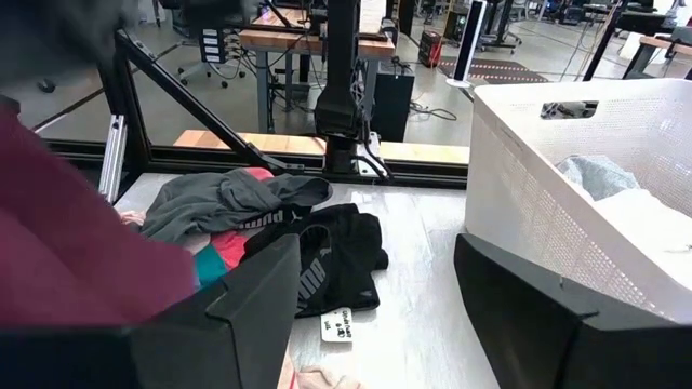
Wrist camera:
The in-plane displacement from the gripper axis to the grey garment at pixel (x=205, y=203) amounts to 0.197 m to the left and 0.122 m down.
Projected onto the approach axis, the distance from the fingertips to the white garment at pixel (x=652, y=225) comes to 0.243 m.
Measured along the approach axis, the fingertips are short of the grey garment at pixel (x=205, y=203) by 0.336 m.
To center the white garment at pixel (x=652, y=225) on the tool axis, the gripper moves 0.321 m to the right and 0.108 m down.
